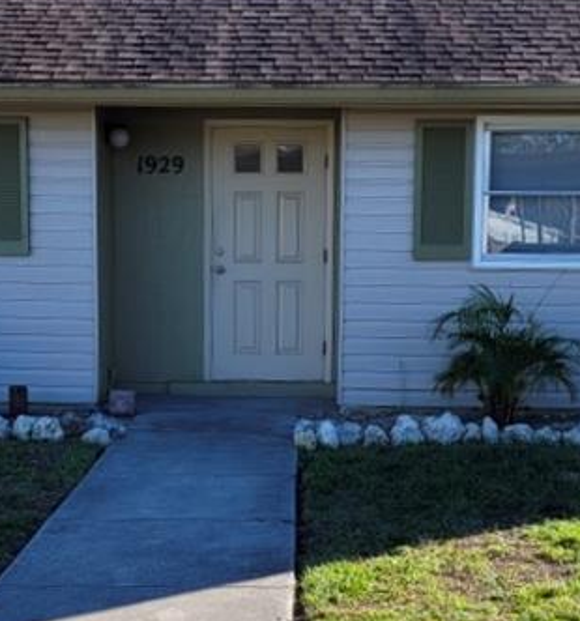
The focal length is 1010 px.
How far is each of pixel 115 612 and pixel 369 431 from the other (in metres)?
3.26

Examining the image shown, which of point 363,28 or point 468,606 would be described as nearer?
point 468,606

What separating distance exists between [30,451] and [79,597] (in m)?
2.55

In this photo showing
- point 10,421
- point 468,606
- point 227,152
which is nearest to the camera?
point 468,606

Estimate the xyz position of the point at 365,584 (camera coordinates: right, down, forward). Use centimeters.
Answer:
(33, 119, 453)

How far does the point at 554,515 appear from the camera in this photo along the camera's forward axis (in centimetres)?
563

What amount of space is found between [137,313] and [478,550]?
15.3ft

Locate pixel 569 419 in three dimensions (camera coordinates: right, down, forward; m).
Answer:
(2.22, 0.86, 8.18)

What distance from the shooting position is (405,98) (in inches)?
303

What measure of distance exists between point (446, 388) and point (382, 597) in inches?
155

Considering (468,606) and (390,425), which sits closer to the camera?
(468,606)

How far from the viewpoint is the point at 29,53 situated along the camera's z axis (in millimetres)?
8061

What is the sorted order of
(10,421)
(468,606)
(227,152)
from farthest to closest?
(227,152), (10,421), (468,606)

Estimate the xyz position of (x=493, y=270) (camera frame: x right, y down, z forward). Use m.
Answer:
(1.64, -0.34, 8.17)

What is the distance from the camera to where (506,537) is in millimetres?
5236

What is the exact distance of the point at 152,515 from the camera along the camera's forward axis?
5599mm

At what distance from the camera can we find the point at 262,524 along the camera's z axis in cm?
543

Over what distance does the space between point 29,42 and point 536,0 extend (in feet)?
14.7

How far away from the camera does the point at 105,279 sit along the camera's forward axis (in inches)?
337

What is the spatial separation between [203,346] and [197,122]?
78.1 inches

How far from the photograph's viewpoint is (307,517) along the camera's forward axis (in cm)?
556

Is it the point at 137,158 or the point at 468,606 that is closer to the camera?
the point at 468,606

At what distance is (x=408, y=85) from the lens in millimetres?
7682
